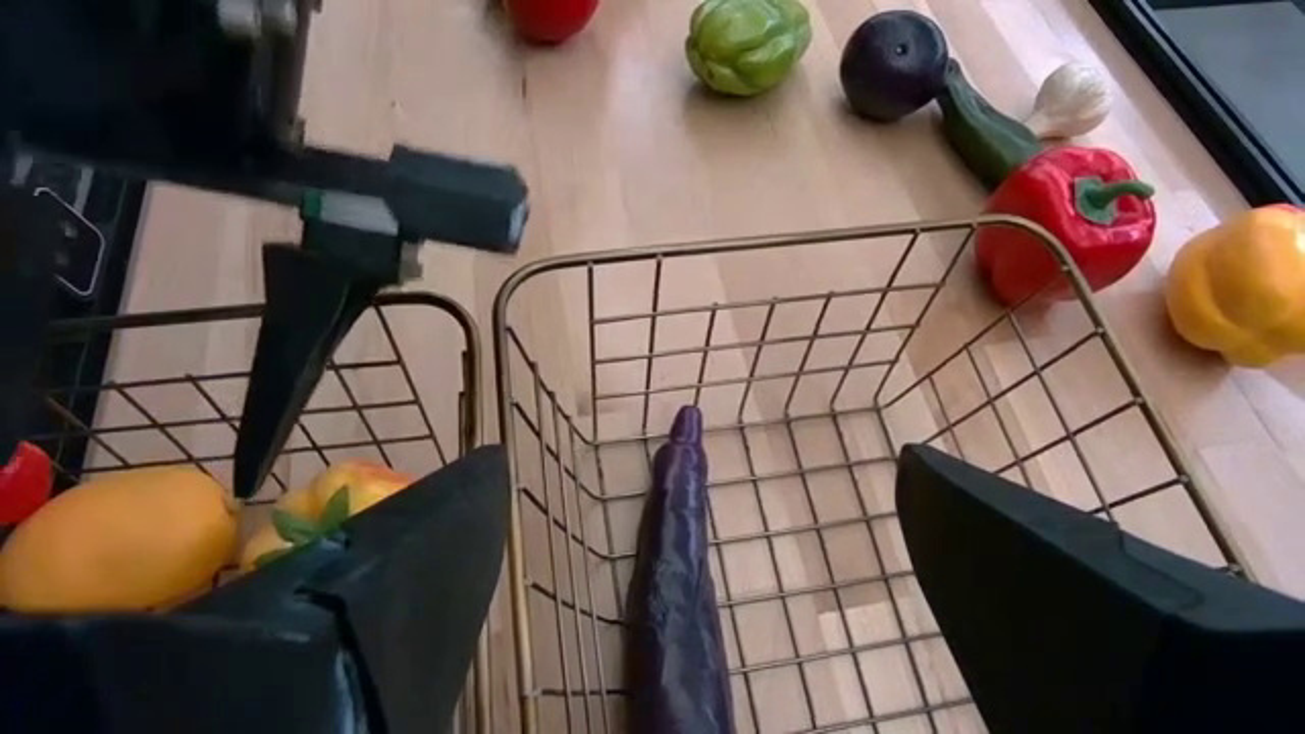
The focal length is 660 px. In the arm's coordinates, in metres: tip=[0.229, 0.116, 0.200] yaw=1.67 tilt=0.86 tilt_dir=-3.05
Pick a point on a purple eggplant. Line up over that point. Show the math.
Purple eggplant: pixel (673, 561)
Where the gripper would land: (675, 620)
Error right in the image ~ 0.000 m
Error up in the image ~ 0.023 m
Image right, in the arm's axes = (cos(yaw), sin(yaw)) = (cos(1.67), sin(1.67)) = (-0.099, 0.995)
Image up, in the arm's axes = (-sin(yaw), cos(yaw)) = (-0.995, -0.099)
Move = error right * image right + error up * image up = 0.000 * (-0.099, 0.995) + 0.023 * (-0.995, -0.099) = (-0.023, -0.002) m
Target = tip + move = (0.229, 0.116) + (-0.023, -0.002) = (0.206, 0.114) m
Length of the move = sqrt((-0.023)**2 + (-0.002)**2) = 0.023 m
Lined up before moving (within 0.02 m)? 0.023 >= 0.02, so no
